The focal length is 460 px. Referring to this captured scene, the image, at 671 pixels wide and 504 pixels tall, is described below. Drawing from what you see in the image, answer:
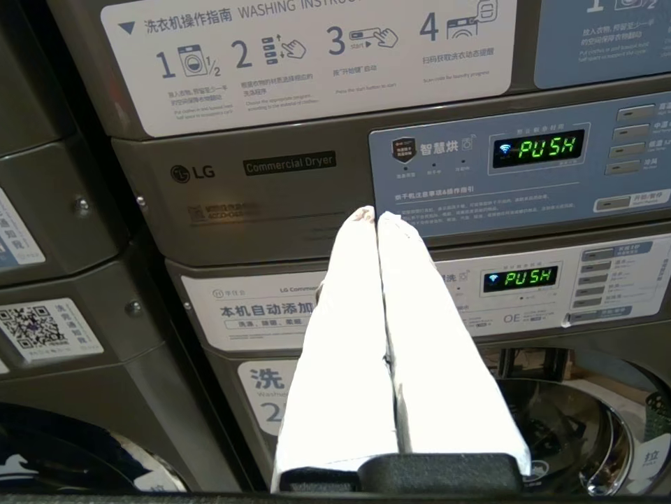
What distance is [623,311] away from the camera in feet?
1.547

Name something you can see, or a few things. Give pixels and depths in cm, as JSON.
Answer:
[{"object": "washer door", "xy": [586, 419], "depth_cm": 60.2}]

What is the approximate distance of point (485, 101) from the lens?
13.51 inches

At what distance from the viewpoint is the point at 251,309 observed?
1.566 ft

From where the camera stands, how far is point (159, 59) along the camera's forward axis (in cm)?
33.2

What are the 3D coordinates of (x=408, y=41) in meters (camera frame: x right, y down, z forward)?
(0.051, -0.146, 0.319)

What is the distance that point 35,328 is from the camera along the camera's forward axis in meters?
0.508

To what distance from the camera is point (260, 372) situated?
0.536 meters

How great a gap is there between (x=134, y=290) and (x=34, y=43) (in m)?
0.255

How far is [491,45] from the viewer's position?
0.320m

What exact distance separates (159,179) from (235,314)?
0.538 feet

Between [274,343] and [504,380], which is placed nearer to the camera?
[274,343]

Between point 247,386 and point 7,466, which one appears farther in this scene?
point 7,466

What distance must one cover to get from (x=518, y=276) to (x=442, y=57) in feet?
0.728

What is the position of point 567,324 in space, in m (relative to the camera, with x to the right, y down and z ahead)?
(0.244, 0.076, 0.479)

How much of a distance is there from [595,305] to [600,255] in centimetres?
6.6

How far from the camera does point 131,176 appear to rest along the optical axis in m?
0.413

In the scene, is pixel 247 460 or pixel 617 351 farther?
pixel 247 460
